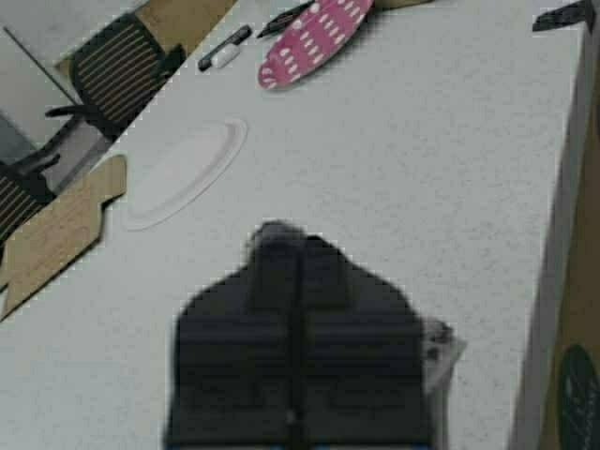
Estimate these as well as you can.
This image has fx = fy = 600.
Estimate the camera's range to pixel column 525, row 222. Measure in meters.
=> 0.355 meters.
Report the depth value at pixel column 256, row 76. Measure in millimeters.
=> 904 millimeters.
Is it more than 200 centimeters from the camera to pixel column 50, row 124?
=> Yes.
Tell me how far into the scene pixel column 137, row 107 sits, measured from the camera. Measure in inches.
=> 82.1 inches.
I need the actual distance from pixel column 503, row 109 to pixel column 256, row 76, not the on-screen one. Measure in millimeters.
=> 524 millimeters.
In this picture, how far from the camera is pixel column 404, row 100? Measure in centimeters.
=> 56.0 centimeters.
